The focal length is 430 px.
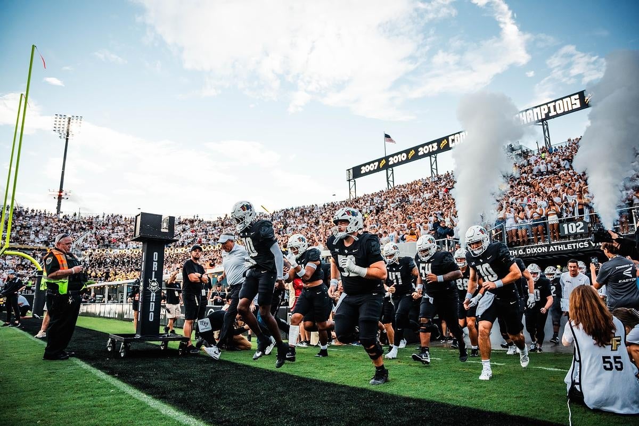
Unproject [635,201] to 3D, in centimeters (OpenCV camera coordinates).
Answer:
(1016, -37, 1391)

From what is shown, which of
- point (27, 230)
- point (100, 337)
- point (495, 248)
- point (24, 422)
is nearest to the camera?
point (24, 422)

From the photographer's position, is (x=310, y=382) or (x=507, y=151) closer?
(x=310, y=382)

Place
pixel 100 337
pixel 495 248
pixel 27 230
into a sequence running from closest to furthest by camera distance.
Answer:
pixel 495 248
pixel 100 337
pixel 27 230

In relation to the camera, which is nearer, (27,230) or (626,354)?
(626,354)

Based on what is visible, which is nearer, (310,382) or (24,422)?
(24,422)

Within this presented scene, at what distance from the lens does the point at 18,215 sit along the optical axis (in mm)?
39656

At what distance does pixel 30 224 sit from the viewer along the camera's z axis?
39.6 meters

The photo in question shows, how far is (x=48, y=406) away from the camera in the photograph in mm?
4273

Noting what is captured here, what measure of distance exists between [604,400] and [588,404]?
0.55 feet

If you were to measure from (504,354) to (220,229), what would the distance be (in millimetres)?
36550

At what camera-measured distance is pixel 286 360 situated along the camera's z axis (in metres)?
7.61

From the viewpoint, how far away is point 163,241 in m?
8.57

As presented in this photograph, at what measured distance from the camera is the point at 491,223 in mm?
20172

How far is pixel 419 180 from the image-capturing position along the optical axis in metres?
33.6

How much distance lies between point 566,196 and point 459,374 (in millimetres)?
12123

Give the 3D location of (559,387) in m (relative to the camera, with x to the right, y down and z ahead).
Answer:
(2.93, 2.12, 5.26)

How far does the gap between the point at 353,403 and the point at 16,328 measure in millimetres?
14112

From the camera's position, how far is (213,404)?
429 cm

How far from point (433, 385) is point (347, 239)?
2121mm

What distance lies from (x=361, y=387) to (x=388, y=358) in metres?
3.06

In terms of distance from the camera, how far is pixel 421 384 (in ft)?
18.1

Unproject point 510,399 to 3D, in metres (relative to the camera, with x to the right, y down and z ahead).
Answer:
(2.06, 2.01, 4.66)
